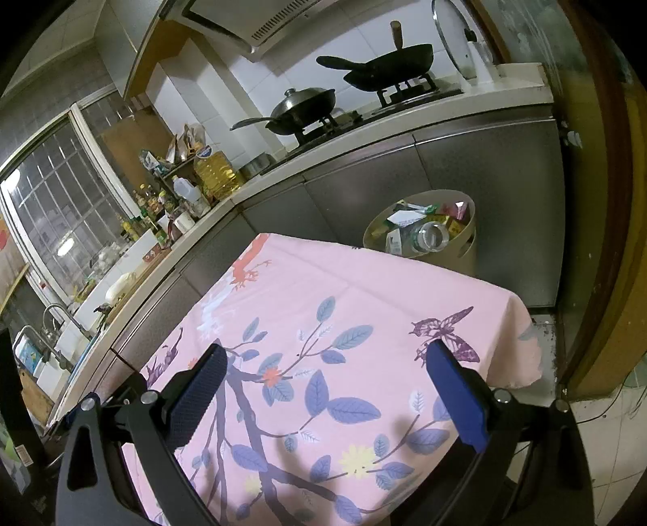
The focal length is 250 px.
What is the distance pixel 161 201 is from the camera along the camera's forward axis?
1.07 metres

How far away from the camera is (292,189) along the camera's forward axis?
2.527 feet

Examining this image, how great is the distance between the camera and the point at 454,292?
0.23m

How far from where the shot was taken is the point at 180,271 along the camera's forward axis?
775 millimetres

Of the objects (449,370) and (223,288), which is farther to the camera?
(223,288)

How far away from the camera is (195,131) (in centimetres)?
103.5

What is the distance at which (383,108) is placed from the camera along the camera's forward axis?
58.8 cm

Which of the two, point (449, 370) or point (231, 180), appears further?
point (231, 180)

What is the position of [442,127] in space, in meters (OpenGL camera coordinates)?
(0.257, 0.329, -0.431)

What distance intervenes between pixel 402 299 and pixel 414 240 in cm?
11.3

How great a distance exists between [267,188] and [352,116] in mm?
381

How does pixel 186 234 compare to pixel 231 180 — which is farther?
pixel 231 180

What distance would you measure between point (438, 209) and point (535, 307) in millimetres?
629

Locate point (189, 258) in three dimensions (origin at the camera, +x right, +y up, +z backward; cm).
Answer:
(-49.2, 6.8, -80.4)

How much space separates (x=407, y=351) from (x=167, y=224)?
4.304 ft

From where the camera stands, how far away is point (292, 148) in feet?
3.98

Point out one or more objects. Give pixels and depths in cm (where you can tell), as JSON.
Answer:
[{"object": "clear plastic bottle", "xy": [432, 236]}, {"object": "beige trash bin", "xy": [465, 247], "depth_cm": 32.9}]

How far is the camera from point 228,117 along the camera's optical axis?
1.10 meters
